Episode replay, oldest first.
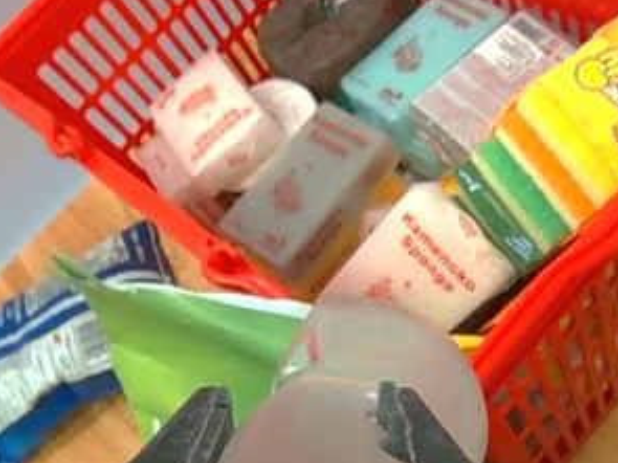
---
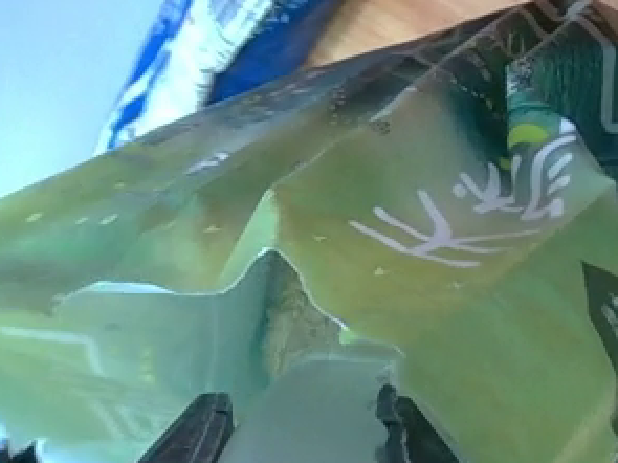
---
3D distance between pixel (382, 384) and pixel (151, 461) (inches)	1.5
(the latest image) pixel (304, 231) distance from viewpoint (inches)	5.4
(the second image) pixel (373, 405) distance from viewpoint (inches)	4.8
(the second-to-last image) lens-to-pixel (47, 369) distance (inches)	27.0
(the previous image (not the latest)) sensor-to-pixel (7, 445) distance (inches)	27.7
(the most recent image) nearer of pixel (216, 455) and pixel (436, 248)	pixel (216, 455)
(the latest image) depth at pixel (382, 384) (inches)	5.0
